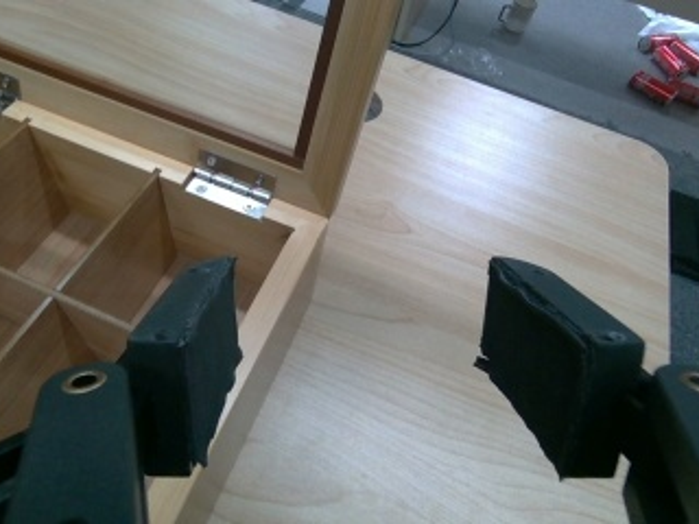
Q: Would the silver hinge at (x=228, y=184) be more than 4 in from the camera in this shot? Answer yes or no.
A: Yes.
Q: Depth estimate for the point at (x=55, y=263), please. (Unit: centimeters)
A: 24.8 cm.
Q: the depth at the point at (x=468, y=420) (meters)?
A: 0.247 m.
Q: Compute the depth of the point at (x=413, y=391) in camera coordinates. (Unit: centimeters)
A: 25.0 cm.
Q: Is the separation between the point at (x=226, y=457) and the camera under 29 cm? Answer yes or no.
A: Yes.
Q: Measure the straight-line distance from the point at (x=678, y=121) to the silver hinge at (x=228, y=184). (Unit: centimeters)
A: 188.6 cm.
